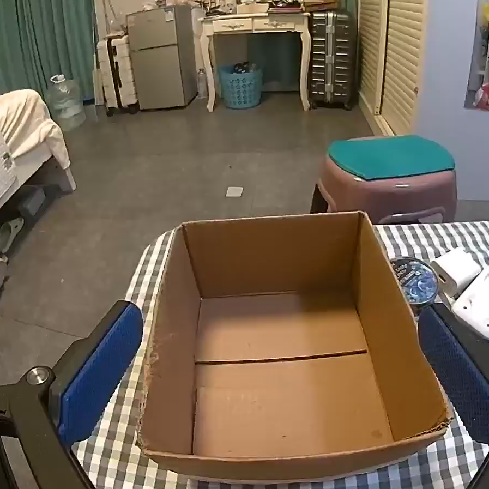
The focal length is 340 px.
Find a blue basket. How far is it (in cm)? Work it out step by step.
Pixel: (242, 88)
Opposite edges: (221, 86), (261, 86)
Size in the image = 261 - 221 = 40 px
Real size: about 29.8 cm
Depth = focal length * real size / size in the image = 340 * 29.8 / 40 = 253.3 cm
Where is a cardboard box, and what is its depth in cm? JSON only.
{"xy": [284, 366], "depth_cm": 30.2}
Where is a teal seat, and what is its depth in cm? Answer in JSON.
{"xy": [381, 157], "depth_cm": 75.4}
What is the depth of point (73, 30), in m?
2.441
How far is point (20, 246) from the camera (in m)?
1.197
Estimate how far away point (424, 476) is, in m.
0.200
